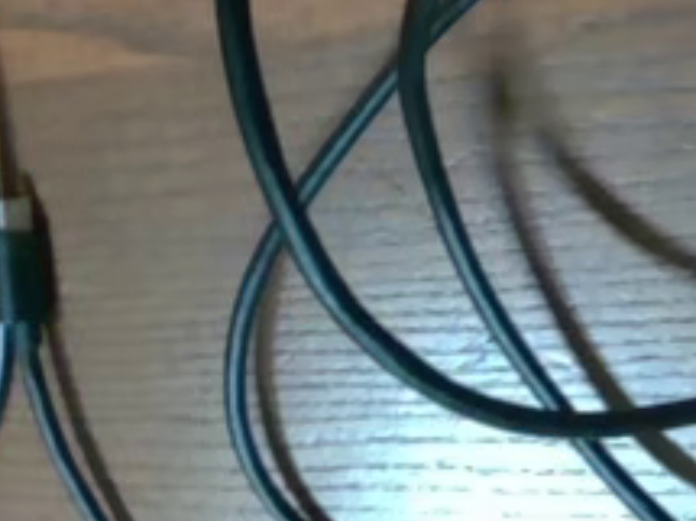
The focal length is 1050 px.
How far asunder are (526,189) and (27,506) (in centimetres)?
14.3

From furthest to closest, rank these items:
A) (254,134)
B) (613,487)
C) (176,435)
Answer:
(176,435) → (613,487) → (254,134)

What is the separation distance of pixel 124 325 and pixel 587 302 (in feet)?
0.330

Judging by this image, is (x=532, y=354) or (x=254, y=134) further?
(x=532, y=354)

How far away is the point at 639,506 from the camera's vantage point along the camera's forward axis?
0.190 metres

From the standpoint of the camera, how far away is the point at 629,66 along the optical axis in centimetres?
18.5

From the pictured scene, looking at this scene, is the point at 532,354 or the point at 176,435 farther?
the point at 176,435

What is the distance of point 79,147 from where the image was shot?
8.89 inches

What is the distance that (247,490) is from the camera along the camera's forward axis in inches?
9.12

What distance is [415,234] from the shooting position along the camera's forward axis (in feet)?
0.674

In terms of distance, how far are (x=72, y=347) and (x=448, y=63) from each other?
107 millimetres

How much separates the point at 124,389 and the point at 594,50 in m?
0.125

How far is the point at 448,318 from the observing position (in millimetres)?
207

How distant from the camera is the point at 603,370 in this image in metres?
0.199

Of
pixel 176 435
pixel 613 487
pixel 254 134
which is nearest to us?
pixel 254 134

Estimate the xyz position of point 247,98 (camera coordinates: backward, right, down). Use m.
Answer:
(-0.137, -0.013, -0.021)

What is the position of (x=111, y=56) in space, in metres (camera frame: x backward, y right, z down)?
(-0.219, -0.048, -0.042)

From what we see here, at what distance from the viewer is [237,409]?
0.219m

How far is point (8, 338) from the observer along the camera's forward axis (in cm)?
23.9

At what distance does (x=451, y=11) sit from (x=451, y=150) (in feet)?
0.085

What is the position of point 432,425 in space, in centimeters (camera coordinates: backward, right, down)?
(-21.4, 1.7, 3.4)

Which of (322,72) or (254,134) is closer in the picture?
(254,134)
